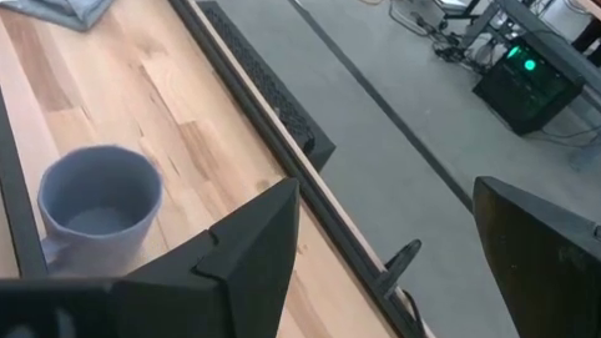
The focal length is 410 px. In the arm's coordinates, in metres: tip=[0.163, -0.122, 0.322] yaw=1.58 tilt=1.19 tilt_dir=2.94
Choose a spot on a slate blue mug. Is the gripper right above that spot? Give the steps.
Slate blue mug: pixel (99, 201)
Spot straight below the gripper: below the image
Gap right in the image ≈ -0.111 m
Gap up in the image ≈ 0.150 m
Image right, in the arm's axes = (cos(yaw), sin(yaw)) = (cos(1.58), sin(1.58)) = (-0.009, 1.000)
Image up, in the arm's axes = (-sin(yaw), cos(yaw)) = (-1.000, -0.009)
Move = gap right × image right + gap up × image up = -0.111 × (-0.009, 1.000) + 0.150 × (-1.000, -0.009) = (-0.149, -0.112) m
Goal = tip + move = (0.163, -0.122) + (-0.149, -0.112) = (0.014, -0.234) m
Distance to move = √((-0.149)² + (-0.112)²) = 0.186 m
Lined up (within 0.02 m)? 0.186 ≥ 0.02, so no
